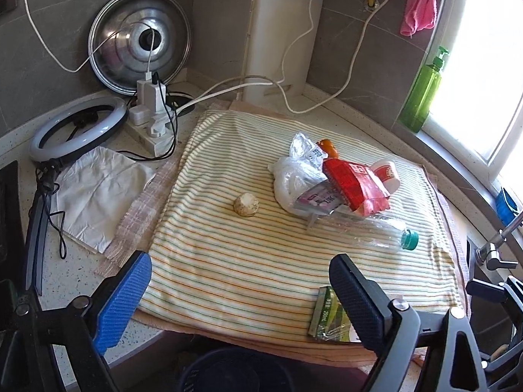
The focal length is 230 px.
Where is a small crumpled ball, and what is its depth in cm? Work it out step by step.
Location: (245, 205)
Edges: (233, 205), (258, 205)
Size in pixels = 258 - 233 = 25 px
Physical size ~ 3.7 cm
Distance from the camera = focal length * physical size / size in pixels = 230 * 3.7 / 25 = 34.0 cm
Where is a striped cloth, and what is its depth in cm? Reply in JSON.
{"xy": [237, 269], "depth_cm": 28.0}
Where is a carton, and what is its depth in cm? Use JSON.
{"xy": [328, 315], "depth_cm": 21.3}
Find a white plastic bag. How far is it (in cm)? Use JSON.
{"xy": [294, 182], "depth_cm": 35.2}
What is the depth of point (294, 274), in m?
0.284
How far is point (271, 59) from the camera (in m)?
0.533
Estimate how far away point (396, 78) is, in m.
0.483
